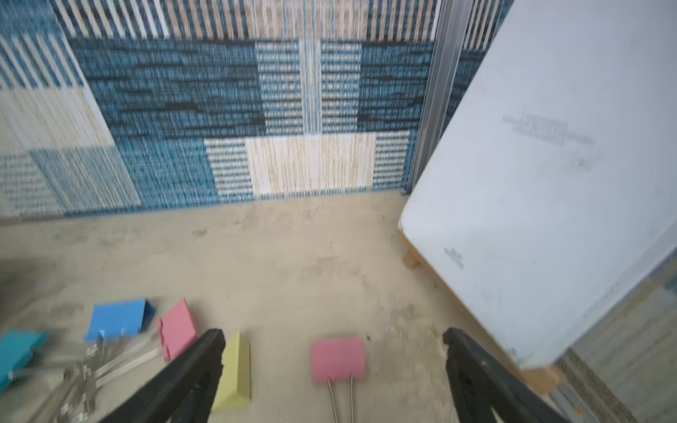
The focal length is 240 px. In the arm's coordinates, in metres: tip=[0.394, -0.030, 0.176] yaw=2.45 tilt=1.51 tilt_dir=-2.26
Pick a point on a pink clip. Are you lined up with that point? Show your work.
Pink clip: at (338, 361)
Where the gripper would land, going straight down: below the picture
Gap right in the picture ≈ 0.003 m
Gap up in the picture ≈ 0.071 m
Picture right, in the arm's axes = (cos(yaw), sin(yaw)) = (cos(2.45), sin(2.45)) = (-0.770, 0.638)
Picture up, in the arm's axes = (-sin(yaw), cos(yaw)) = (-0.638, -0.770)
Move = gap right · picture right + gap up · picture up = 0.003 · (-0.770, 0.638) + 0.071 · (-0.638, -0.770) = (-0.048, -0.053) m
New position = tip + move = (0.394, -0.030) + (-0.048, -0.053) = (0.346, -0.083) m
Length of the move = √((-0.048)² + (-0.053)²) = 0.072 m
Lined up (within 0.02 m)? 0.072 ≥ 0.02, so no
